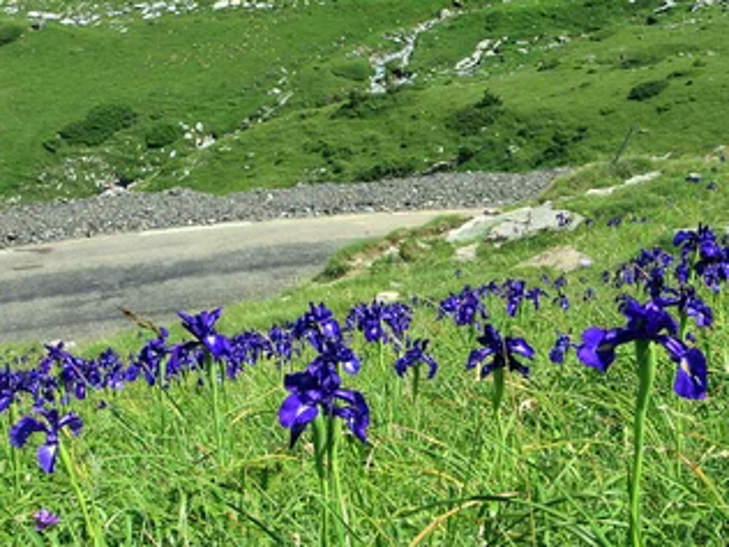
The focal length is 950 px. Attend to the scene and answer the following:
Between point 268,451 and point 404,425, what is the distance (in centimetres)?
66

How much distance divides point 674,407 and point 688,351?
1860mm

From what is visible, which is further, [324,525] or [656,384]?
[656,384]

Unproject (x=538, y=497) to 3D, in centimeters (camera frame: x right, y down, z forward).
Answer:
(58, 75, 310)

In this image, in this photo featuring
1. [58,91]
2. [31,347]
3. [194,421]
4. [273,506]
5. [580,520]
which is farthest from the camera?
[58,91]

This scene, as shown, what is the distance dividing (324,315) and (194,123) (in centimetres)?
5336

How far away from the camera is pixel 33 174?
52867 mm

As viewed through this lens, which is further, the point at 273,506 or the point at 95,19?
the point at 95,19

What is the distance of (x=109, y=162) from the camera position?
53379mm

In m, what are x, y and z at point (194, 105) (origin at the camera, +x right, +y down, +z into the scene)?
(-9.96, -9.95, 58.20)

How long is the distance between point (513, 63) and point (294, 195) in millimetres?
20288

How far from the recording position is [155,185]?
164ft

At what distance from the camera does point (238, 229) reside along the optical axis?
3755 centimetres

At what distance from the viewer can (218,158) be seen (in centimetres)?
5054

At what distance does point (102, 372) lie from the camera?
808 cm

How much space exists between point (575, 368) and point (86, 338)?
20.1 meters

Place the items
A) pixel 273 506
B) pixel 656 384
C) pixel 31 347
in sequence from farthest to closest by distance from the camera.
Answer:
pixel 31 347 > pixel 656 384 > pixel 273 506

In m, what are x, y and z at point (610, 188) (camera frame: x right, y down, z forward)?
(6.57, -2.29, 24.95)

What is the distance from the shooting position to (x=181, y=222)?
41.0 metres

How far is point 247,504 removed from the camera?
362 centimetres

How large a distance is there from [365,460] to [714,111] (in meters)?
39.1

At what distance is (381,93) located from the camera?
54.4 m

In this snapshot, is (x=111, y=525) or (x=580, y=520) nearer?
(x=580, y=520)
